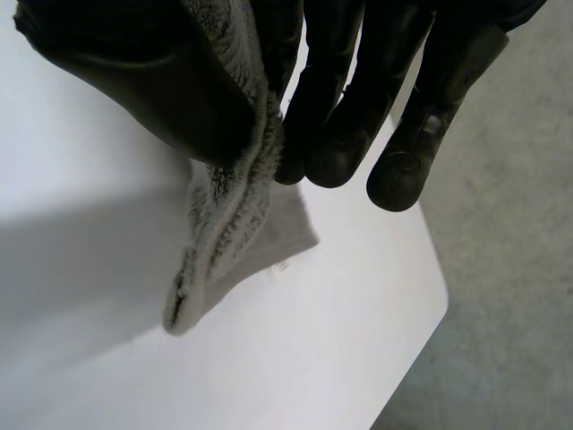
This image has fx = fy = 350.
(1) What is the distance between the camera and the point at [539, 217] in millimeters? No need to be exact. Answer in JSON.
Solution: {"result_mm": 628}
(2) What is the distance between the camera and the point at [512, 170] in millimeters? No need to be exact. Answer in JSON.
Solution: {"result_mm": 638}
(3) What is the distance between the camera and the point at [346, 217] in millimeters? No need to be exact. Answer in JSON.
Solution: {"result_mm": 521}
(4) What is the distance between the camera and the point at [15, 202] in millimeters? No need to be exact. Answer in JSON.
Solution: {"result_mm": 231}
(5) What is the distance between the camera and the point at [109, 192] in millimeters? No need to be exact. Answer in JSON.
Solution: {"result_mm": 275}
(6) What is the distance between the camera and the point at [547, 379] in millimeters? No need to be exact. Answer in JSON.
Solution: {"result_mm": 677}
(7) The point at [484, 311]: less than 1000 millimetres from camera? Answer in JSON.
Solution: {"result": true}
(8) how far is the point at [547, 379] from the point at [539, 217] in real life
(Unit: millimeters) No need to be exact. Answer in JSON.
Solution: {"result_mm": 322}
